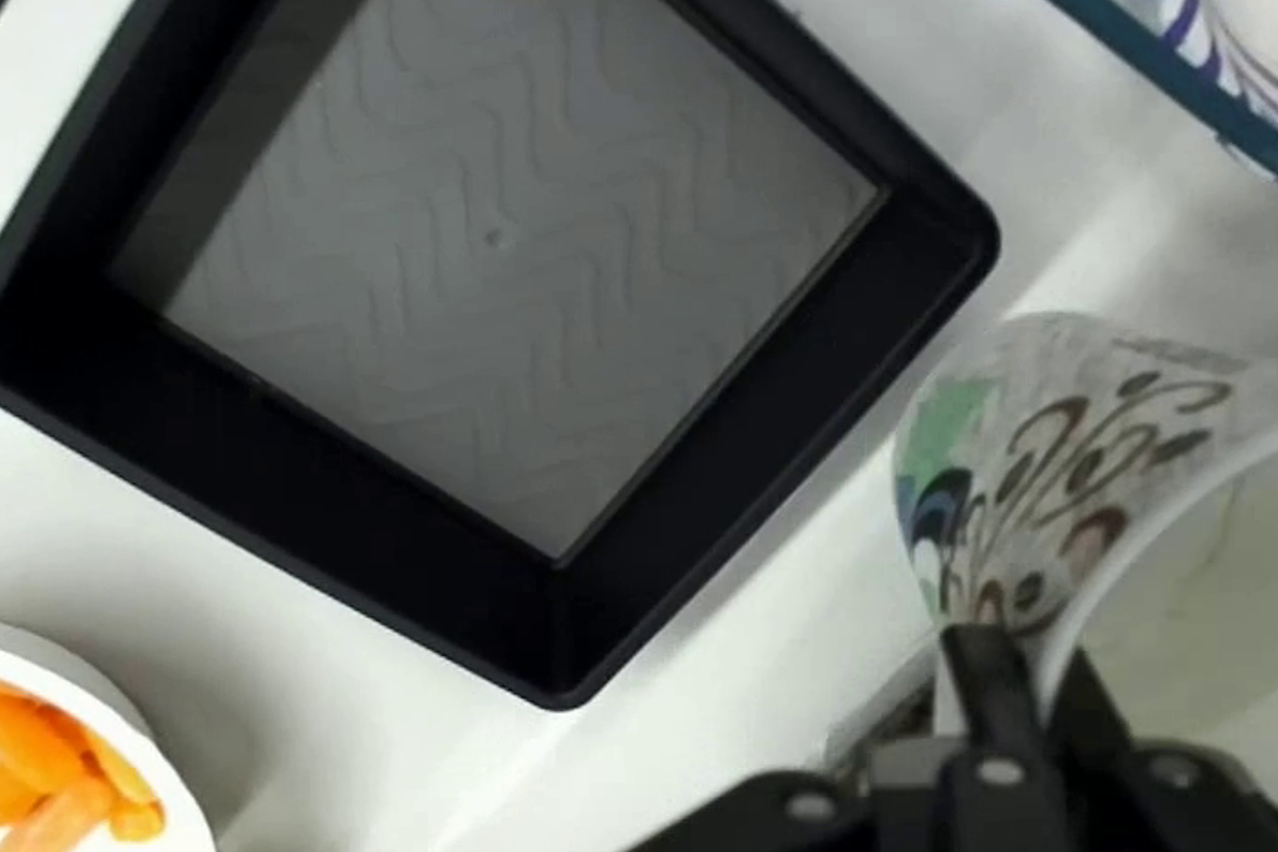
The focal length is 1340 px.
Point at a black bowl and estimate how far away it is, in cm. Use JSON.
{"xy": [313, 470], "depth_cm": 34.2}
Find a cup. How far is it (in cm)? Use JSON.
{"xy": [1072, 450], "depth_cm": 18.2}
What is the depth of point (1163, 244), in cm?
37.3
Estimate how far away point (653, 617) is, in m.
0.345
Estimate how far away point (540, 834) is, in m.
0.443
